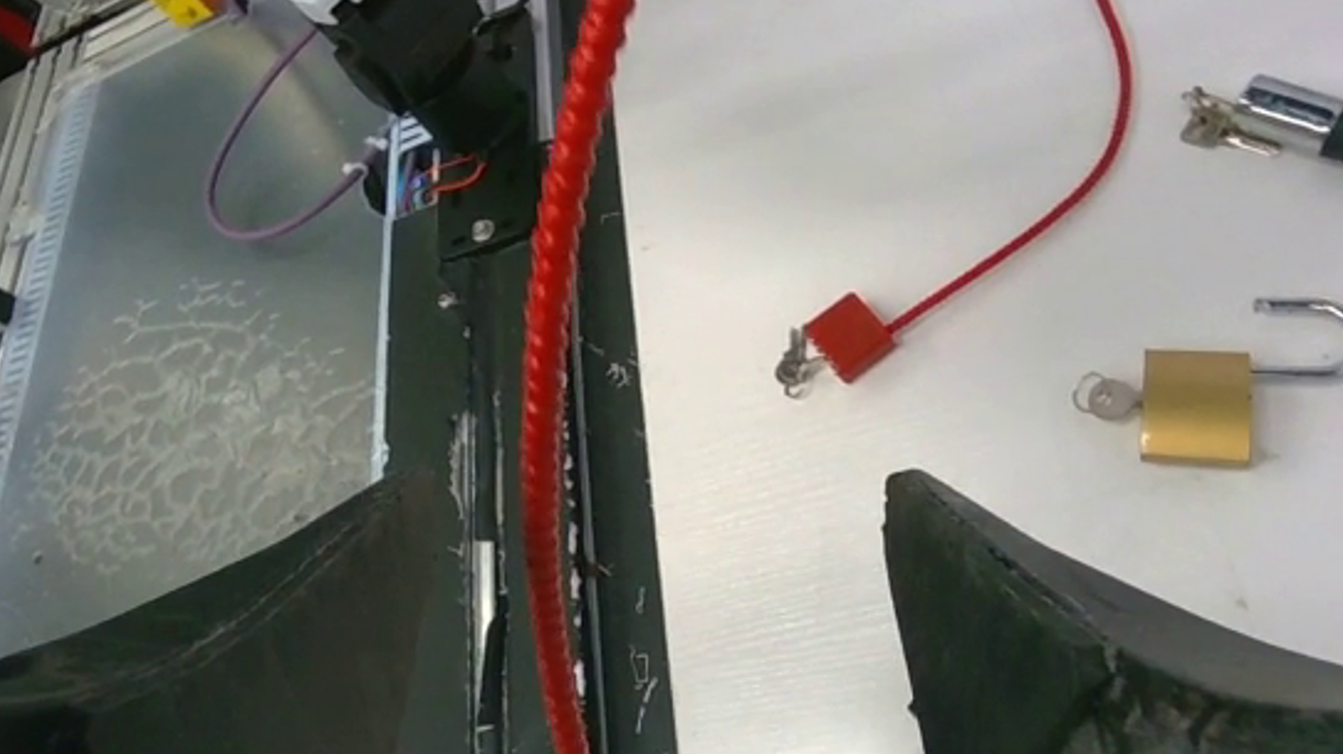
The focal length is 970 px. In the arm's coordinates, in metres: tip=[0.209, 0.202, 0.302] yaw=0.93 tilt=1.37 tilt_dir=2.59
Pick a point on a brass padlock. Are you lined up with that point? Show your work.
Brass padlock: at (1195, 399)
Spot straight below the gripper: (946, 728)
Gap right in the picture ≈ 0.117 m
Gap up in the picture ≈ 0.118 m
Picture right, in the arm's axes = (cos(yaw), sin(yaw)) = (cos(0.93), sin(0.93)) = (0.598, 0.802)
Picture up, in the arm's axes = (-sin(yaw), cos(yaw)) = (-0.802, 0.598)
Move = gap right × picture right + gap up × picture up = 0.117 × (0.598, 0.802) + 0.118 × (-0.802, 0.598) = (-0.025, 0.164) m
New position = tip + move = (0.209, 0.202) + (-0.025, 0.164) = (0.184, 0.366) m
Length of the move = √((-0.025)² + 0.164²) = 0.166 m
Lined up (within 0.02 m)? 0.166 ≥ 0.02, so no
